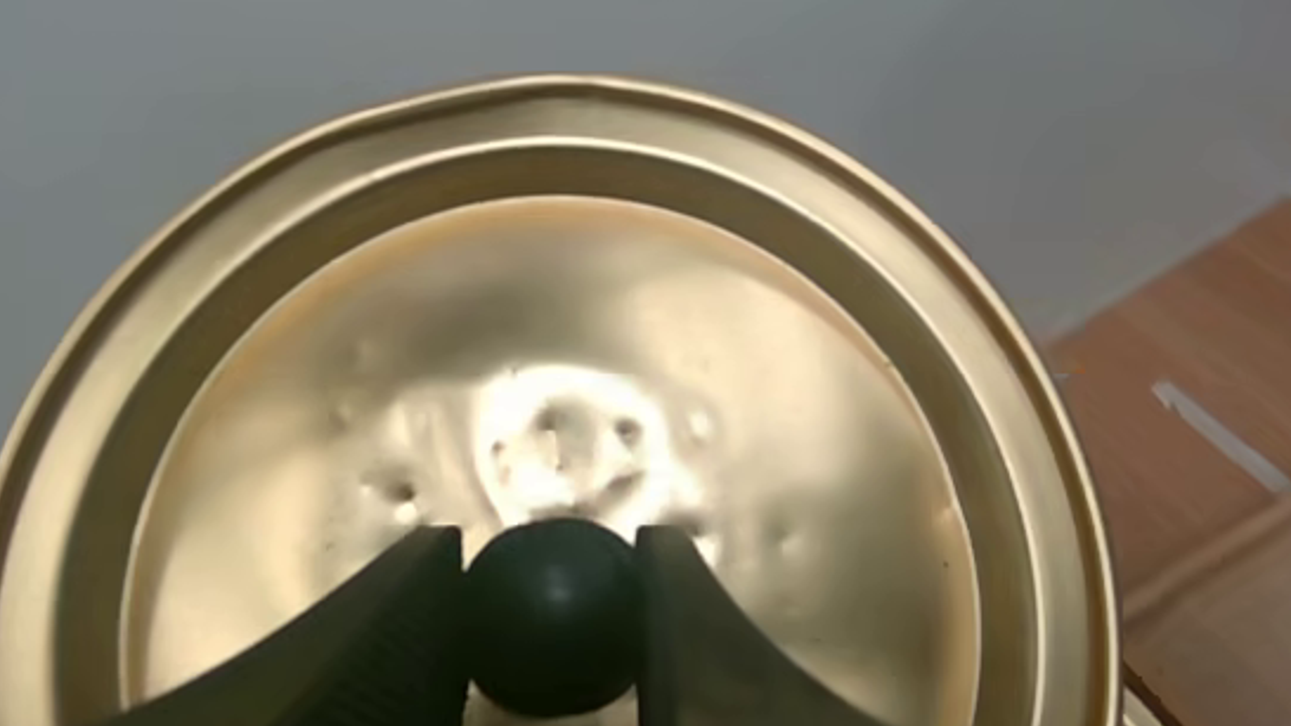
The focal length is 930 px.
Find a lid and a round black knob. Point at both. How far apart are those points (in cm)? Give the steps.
Lid: pixel (618, 301), depth ≈ 15.2 cm
Round black knob: pixel (549, 590), depth ≈ 11.8 cm
Offset in the image plane ≈ 3.8 cm
Depth offset = 15.2 − 11.8 = 3.4 cm
Total distance = √(offset in the image plane² + depth offset²) = √(3.8² + 3.4²) = 5.1 cm
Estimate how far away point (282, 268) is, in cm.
14.7
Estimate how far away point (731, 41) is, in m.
0.31
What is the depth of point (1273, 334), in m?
0.55
